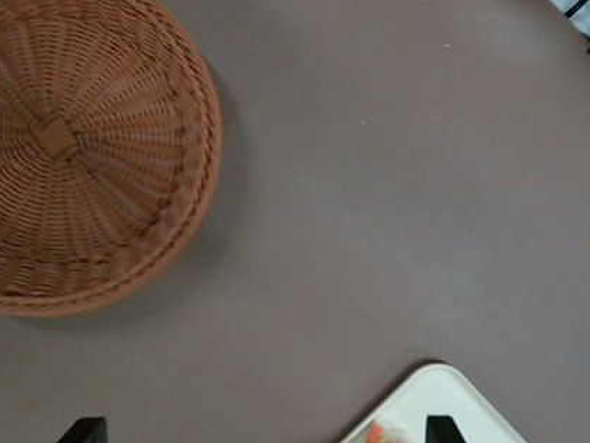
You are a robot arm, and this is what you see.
### Estimate depth: pixel x=280, y=83.
52.2 cm.

### does pixel x=356, y=0 exceed 100 cm in distance from the camera
No.

### what is distance of pixel x=295, y=80 to the camera
52.3 cm.

